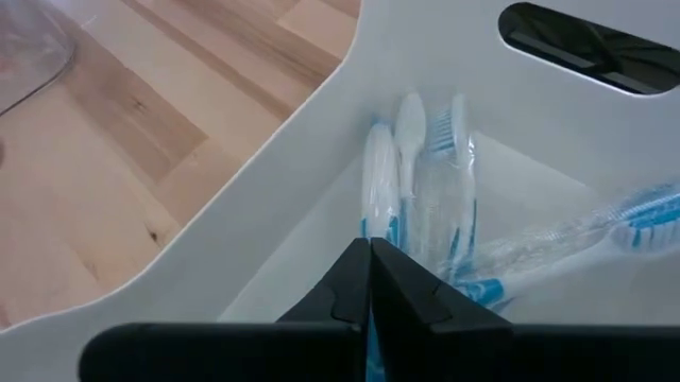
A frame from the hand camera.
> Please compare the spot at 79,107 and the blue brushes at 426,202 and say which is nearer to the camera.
The blue brushes at 426,202.
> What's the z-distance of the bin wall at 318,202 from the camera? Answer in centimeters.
~15.8 centimeters.
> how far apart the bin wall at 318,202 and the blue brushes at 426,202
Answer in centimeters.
~4.9 centimeters.
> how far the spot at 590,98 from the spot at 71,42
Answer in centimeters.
~32.4 centimeters.
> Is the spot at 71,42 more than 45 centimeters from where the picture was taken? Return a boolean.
False
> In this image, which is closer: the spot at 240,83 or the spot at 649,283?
The spot at 649,283.
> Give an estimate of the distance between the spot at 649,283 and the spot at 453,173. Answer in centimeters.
~8.1 centimeters.
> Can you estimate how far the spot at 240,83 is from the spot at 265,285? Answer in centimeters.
~12.9 centimeters.
